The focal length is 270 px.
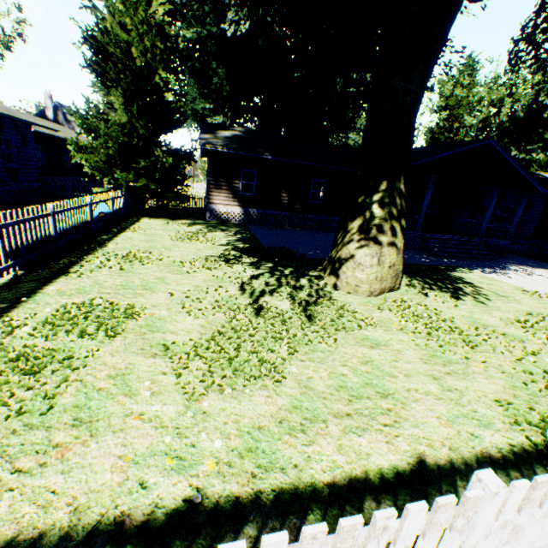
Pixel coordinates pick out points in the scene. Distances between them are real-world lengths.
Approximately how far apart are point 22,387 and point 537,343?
9.90 metres

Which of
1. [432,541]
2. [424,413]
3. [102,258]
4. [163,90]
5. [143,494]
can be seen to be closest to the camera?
[432,541]

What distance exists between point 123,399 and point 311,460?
242 centimetres

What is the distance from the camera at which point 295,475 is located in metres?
2.83

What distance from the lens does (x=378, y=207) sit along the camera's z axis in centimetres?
805

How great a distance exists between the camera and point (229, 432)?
127 inches

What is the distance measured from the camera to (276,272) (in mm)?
9320

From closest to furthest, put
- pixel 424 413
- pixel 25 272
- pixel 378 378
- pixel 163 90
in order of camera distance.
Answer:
pixel 424 413 < pixel 378 378 < pixel 25 272 < pixel 163 90

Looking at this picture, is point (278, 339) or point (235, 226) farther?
point (235, 226)

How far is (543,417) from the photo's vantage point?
3.99 m

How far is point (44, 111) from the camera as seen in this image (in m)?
43.8

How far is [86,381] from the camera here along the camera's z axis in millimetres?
3705

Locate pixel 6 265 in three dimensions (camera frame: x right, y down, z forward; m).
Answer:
(-6.15, -0.21, 6.29)

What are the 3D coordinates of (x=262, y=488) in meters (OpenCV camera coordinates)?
(-0.11, 2.09, 2.67)

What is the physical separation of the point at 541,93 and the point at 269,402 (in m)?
41.1

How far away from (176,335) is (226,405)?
1924 mm

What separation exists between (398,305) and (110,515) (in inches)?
287

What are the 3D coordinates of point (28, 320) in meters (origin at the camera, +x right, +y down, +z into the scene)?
(-4.38, 0.83, 4.89)

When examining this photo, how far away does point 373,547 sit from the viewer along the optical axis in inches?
57.4

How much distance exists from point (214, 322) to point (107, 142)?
12723mm

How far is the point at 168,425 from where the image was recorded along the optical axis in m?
3.22

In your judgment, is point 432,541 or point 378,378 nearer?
point 432,541

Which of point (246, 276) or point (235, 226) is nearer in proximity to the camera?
point (246, 276)
